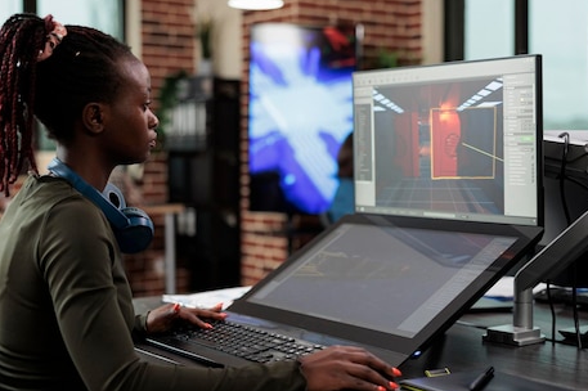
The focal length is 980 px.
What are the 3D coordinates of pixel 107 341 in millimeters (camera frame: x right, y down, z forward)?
(-259, 202, 1359)

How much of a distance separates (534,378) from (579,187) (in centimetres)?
66

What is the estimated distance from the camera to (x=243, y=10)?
6.38 meters

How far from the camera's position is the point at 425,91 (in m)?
1.95

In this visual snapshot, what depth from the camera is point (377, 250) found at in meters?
1.96

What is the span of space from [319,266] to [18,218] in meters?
0.70

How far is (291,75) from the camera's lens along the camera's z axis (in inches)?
218

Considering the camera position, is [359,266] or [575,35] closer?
[359,266]

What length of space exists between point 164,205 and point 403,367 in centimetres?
485

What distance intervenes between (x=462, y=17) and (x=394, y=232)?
480cm

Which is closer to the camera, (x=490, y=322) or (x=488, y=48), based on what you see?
(x=490, y=322)

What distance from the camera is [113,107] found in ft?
5.16

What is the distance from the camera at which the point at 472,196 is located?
188 cm

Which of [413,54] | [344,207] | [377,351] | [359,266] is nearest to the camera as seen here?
[377,351]

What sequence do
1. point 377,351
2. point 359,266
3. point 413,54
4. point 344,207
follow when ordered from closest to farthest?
point 377,351 → point 359,266 → point 344,207 → point 413,54

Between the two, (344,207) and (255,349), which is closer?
(255,349)

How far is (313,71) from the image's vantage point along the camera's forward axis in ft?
18.1

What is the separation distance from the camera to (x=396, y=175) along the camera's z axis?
2039 millimetres

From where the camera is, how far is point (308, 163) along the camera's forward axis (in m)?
5.47

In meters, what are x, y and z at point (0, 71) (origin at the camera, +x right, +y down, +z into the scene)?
(-0.46, -0.20, 1.54)

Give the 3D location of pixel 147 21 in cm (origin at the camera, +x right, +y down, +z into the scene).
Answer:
(-102, -122, 679)

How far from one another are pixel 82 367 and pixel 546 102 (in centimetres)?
494

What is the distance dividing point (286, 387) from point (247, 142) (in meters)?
4.98
